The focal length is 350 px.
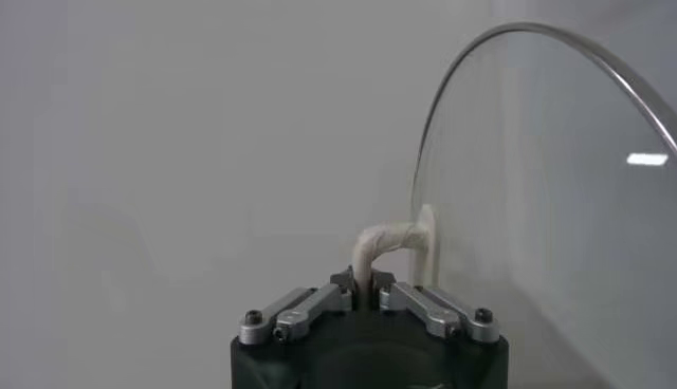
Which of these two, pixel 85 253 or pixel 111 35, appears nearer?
pixel 111 35

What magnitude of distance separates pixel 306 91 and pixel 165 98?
0.699ft

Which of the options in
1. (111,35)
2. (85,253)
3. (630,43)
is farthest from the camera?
(85,253)

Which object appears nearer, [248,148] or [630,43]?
[630,43]

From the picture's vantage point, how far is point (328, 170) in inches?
21.17

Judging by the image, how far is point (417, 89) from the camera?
51.0cm

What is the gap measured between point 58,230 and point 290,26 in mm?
498

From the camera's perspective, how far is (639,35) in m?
0.276

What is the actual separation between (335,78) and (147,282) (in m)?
0.456

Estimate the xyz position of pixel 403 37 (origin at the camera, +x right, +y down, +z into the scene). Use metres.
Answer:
(0.091, -0.226, 0.496)

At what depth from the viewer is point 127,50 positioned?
507 mm

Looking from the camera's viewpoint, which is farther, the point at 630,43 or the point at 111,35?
the point at 111,35

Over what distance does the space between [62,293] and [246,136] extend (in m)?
0.424

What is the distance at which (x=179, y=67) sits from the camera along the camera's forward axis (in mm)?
510

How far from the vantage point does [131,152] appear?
0.538 meters

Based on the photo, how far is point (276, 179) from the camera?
0.542 meters

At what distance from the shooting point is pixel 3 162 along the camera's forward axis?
546 mm

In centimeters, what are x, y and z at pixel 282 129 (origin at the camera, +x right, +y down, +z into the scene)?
(-8.7, -10.0, 52.6)

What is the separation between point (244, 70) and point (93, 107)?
0.794ft

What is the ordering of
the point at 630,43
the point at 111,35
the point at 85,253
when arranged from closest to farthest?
the point at 630,43 < the point at 111,35 < the point at 85,253

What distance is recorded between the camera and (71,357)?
61.0 cm

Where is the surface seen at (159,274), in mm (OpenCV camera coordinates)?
(-303, 131, 579)

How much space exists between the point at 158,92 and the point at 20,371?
1.842 ft
